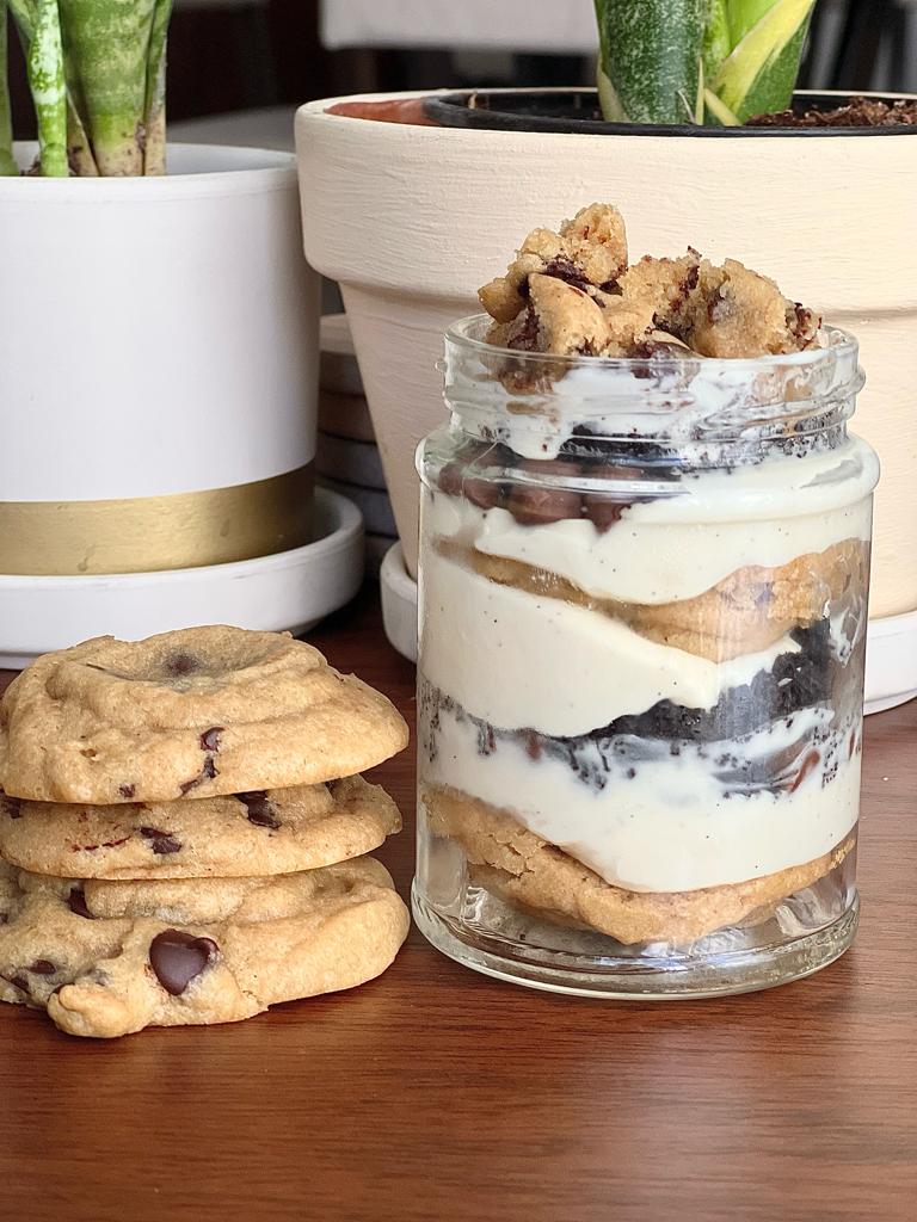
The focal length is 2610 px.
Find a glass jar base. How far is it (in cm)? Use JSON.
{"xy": [639, 967], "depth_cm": 43.5}
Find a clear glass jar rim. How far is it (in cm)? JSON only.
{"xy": [662, 362], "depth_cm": 41.2}
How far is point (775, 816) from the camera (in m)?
0.432
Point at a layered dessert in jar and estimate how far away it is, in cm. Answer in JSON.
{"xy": [641, 625], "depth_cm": 42.1}
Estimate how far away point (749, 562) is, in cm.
42.3
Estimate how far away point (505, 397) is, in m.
0.425
